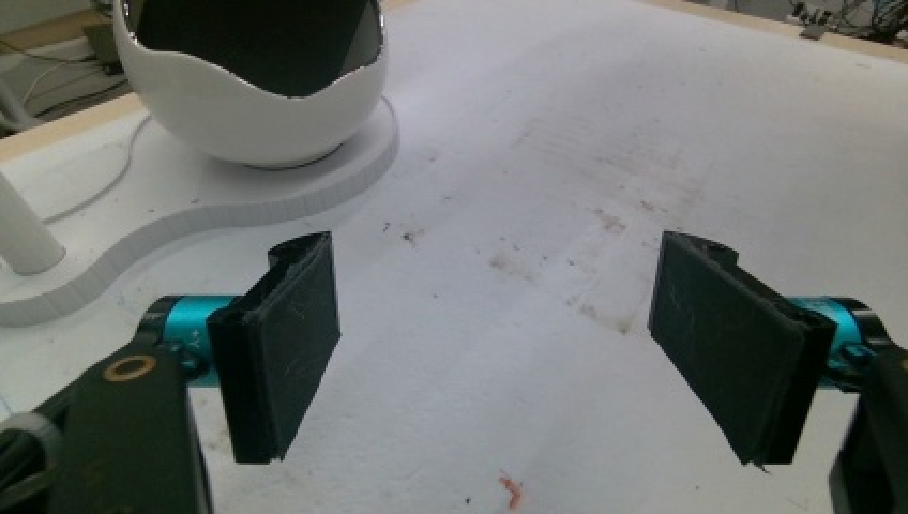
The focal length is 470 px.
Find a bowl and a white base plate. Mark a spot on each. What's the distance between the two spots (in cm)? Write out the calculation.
Bowl: at (253, 106), depth ≈ 21.7 cm
White base plate: at (185, 193), depth ≈ 25.4 cm
Offset across the image ≈ 6.5 cm
Depth offset = 25.4 - 21.7 = 3.7 cm
Distance = sqrt(offset across the image^2 + depth offset^2) = sqrt(6.5^2 + 3.7^2) = 7.5 cm
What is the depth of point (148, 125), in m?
0.30
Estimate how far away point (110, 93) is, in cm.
164.4
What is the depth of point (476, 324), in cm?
21.5
